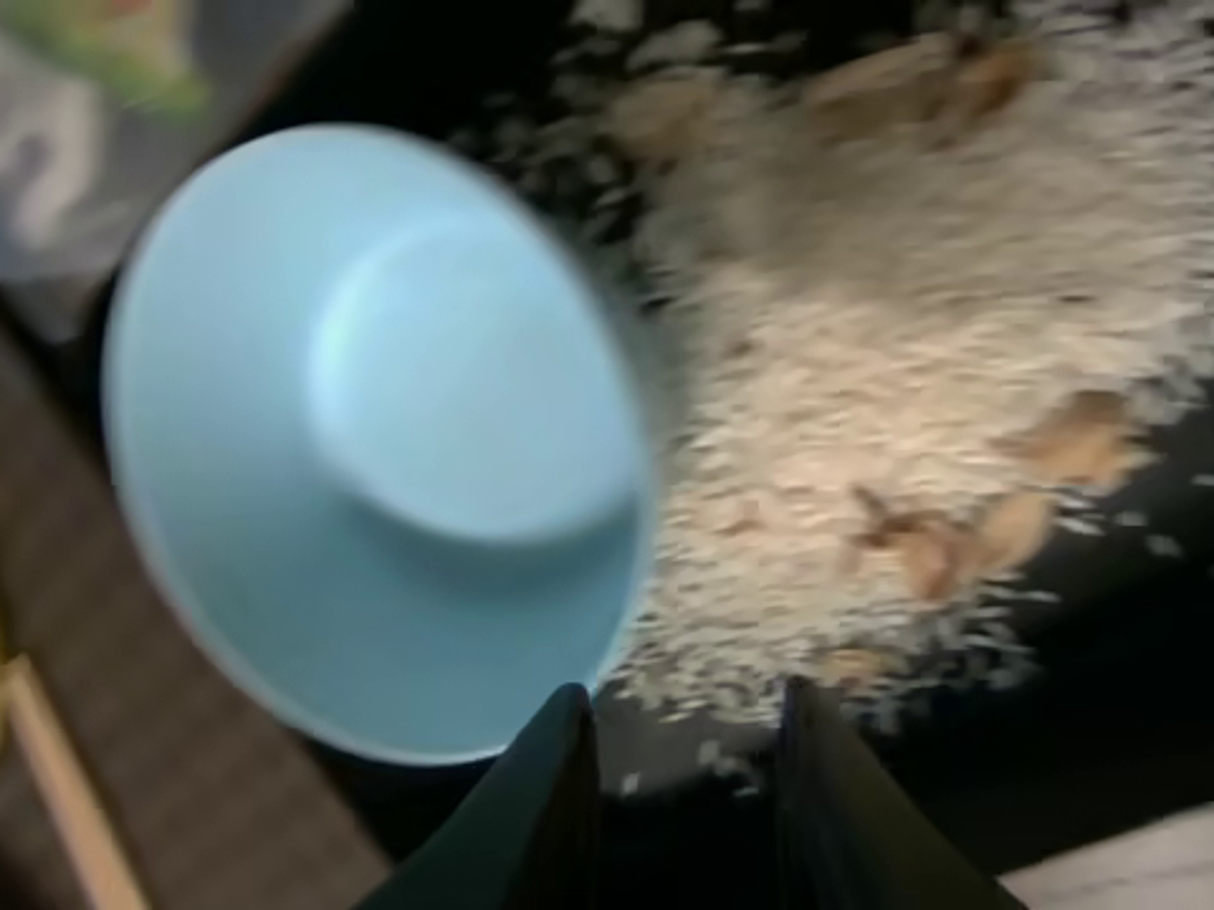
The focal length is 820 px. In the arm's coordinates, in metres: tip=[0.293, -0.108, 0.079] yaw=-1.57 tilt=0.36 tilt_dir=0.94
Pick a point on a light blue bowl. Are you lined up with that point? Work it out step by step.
Light blue bowl: pixel (383, 456)
Going straight down, the gripper lands at: (789, 530)
Error right in the picture ≈ -0.101 m
Error up in the picture ≈ 0.008 m
Picture right, in the arm's axes = (cos(yaw), sin(yaw)) = (cos(-1.57), sin(-1.57)) = (0.001, -1.000)
Picture up, in the arm's axes = (-sin(yaw), cos(yaw)) = (1.000, 0.001)
Move = error right × picture right + error up × picture up = -0.101 × (0.001, -1.000) + 0.008 × (1.000, 0.001) = (0.008, 0.101) m
Goal = tip + move = (0.293, -0.108) + (0.008, 0.101) = (0.301, -0.007) m
Distance to move = √(0.008² + 0.101²) = 0.101 m
Lined up (within 0.02 m)? 0.101 ≥ 0.02, so no
